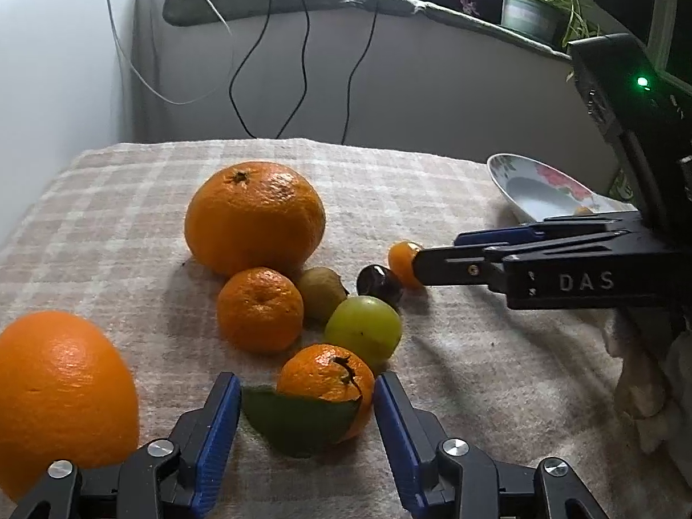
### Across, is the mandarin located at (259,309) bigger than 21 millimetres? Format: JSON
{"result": true}

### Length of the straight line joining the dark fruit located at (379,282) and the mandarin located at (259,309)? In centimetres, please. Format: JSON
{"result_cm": 6.4}

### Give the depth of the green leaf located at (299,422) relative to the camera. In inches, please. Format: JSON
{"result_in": 4.1}

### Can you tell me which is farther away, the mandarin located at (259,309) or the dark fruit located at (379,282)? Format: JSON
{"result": "dark fruit"}

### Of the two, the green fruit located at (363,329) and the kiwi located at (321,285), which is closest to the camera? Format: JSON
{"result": "green fruit"}

